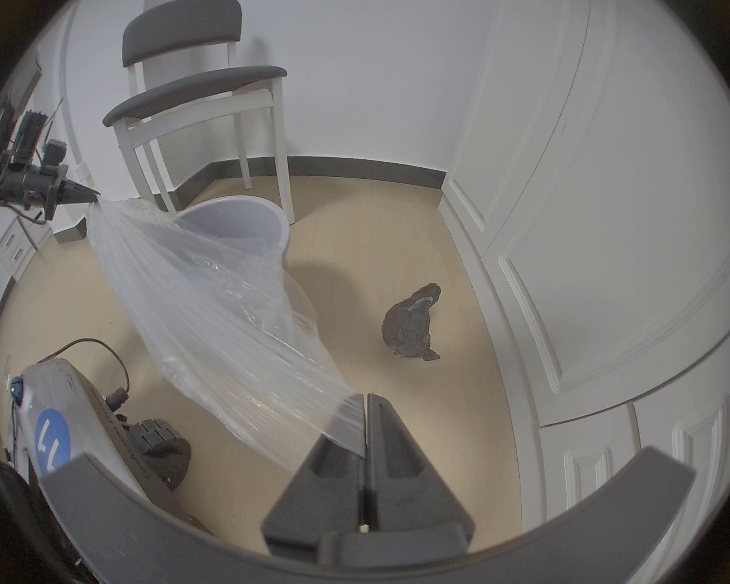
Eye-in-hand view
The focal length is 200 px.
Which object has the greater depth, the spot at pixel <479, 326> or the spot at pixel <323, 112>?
spot at pixel <323, 112>
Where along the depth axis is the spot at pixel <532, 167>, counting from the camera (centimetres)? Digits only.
28.9
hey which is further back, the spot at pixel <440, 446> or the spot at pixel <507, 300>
spot at pixel <507, 300>
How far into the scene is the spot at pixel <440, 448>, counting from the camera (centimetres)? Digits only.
29.8
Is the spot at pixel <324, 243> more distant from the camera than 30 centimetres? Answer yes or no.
yes
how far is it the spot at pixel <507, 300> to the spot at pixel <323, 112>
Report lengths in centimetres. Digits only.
90.4
